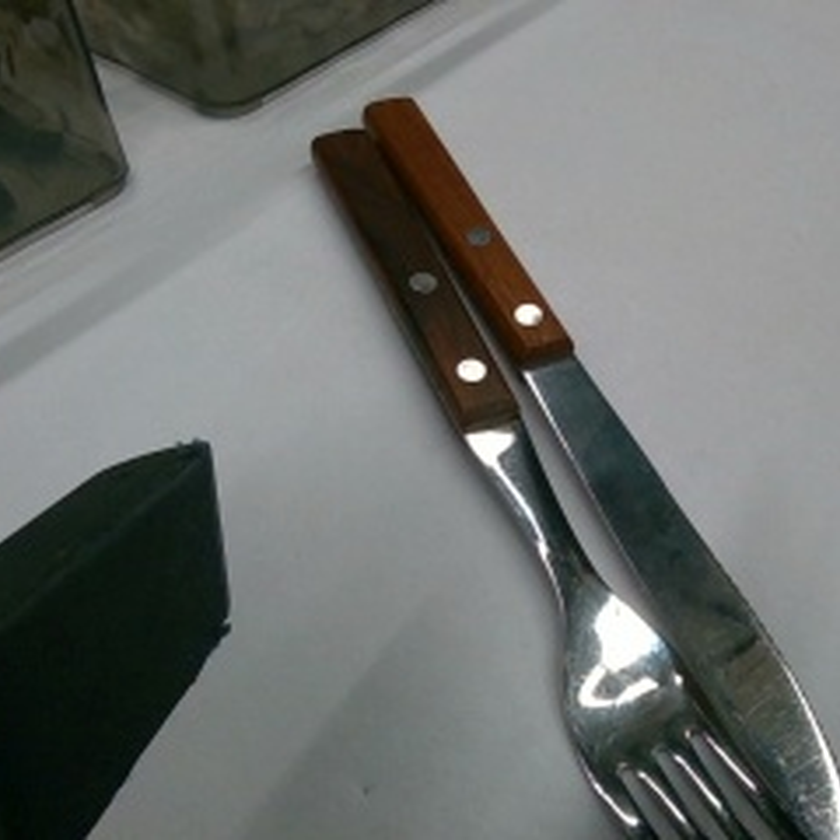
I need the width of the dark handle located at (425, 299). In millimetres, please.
14
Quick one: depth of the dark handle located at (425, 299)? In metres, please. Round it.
0.16
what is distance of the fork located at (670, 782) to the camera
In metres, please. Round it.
0.11
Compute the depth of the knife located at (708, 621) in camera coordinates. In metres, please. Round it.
0.13
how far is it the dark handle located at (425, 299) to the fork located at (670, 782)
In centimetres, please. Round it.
10
